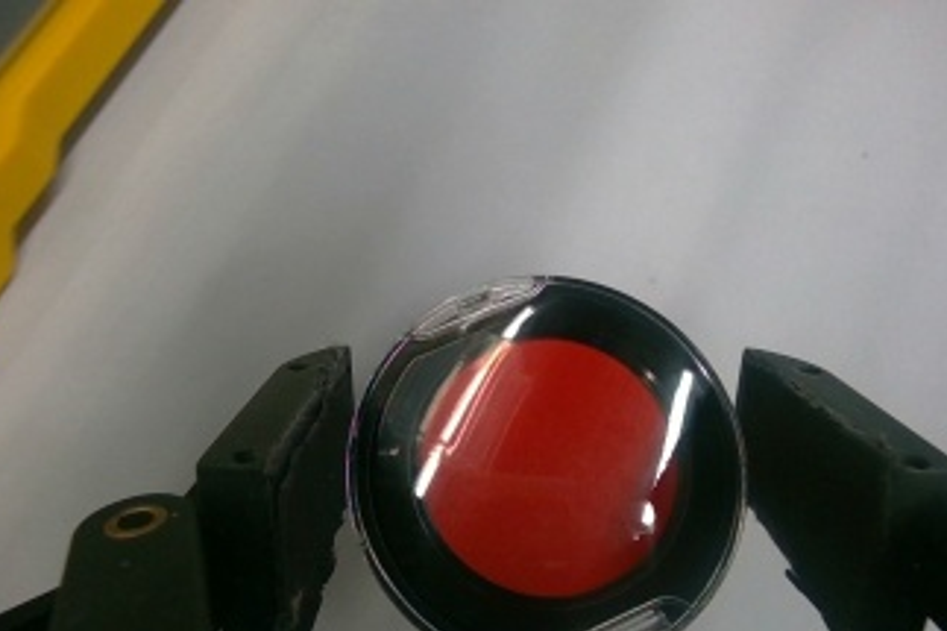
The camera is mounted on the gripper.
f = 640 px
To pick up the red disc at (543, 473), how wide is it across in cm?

3.4

